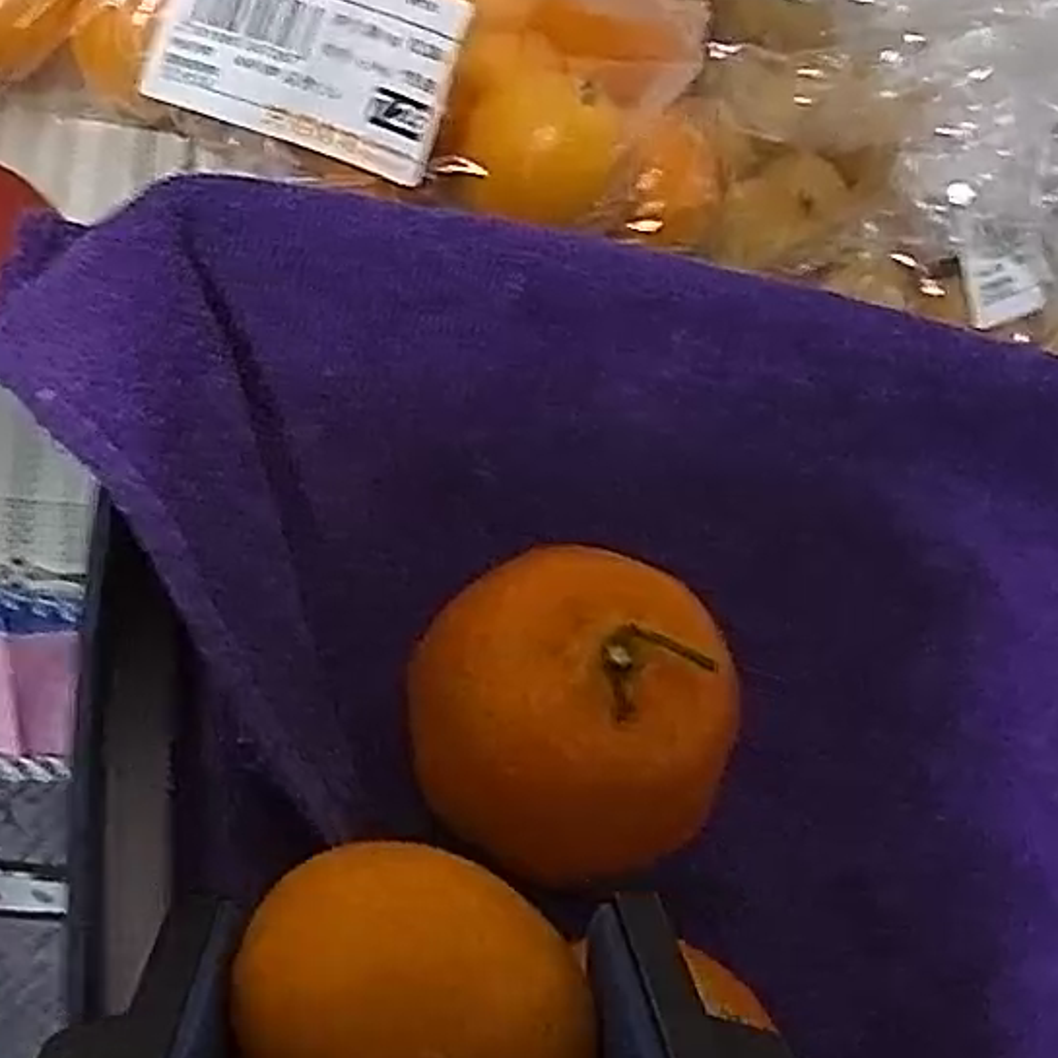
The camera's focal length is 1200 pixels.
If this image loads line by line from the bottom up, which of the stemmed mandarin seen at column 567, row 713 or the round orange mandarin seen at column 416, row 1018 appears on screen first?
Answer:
The round orange mandarin.
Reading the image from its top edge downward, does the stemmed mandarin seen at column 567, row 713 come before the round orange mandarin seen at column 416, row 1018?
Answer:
Yes.
